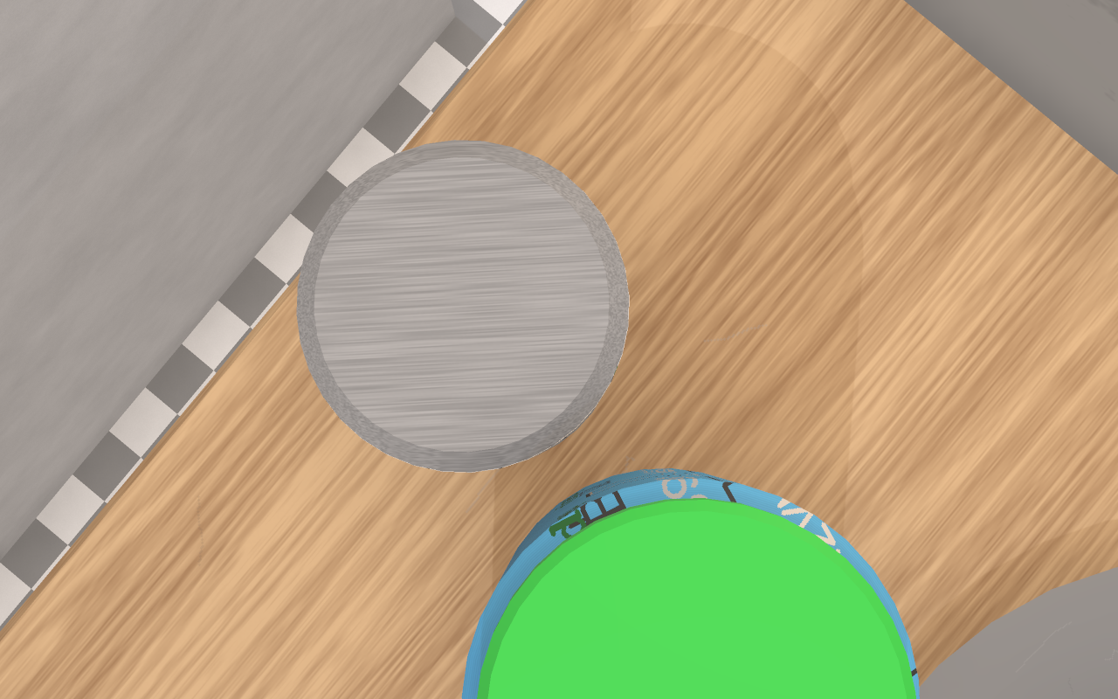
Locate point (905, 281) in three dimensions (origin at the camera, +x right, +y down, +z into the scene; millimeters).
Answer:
(88, -17, 529)

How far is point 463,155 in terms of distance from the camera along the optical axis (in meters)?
0.41

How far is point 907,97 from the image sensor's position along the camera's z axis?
0.53 m

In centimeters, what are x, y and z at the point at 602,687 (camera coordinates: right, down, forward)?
(0.8, 6.1, 37.5)

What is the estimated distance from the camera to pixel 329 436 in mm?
529

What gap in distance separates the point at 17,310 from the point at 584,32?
0.47 metres

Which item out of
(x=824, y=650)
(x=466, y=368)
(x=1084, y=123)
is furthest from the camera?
(x=1084, y=123)

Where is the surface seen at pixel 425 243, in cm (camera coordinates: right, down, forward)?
(-2.6, -2.1, 40.8)

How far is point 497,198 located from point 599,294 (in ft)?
0.09

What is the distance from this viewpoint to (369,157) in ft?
4.31

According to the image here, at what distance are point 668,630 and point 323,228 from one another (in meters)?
0.11

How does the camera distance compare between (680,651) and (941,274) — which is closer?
(680,651)

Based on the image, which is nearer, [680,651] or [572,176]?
[680,651]

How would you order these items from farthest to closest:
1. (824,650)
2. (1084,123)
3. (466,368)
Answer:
(1084,123) > (466,368) > (824,650)

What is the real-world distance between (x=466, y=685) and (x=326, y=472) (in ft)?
0.47

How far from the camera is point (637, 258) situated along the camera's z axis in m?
0.53

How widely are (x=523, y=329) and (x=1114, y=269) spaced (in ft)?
0.63

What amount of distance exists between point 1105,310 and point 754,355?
0.295ft

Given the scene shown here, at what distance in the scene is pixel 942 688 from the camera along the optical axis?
0.51m

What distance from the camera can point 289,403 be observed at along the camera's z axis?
20.84 inches

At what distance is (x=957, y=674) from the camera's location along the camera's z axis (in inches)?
20.10

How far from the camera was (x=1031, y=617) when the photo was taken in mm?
511
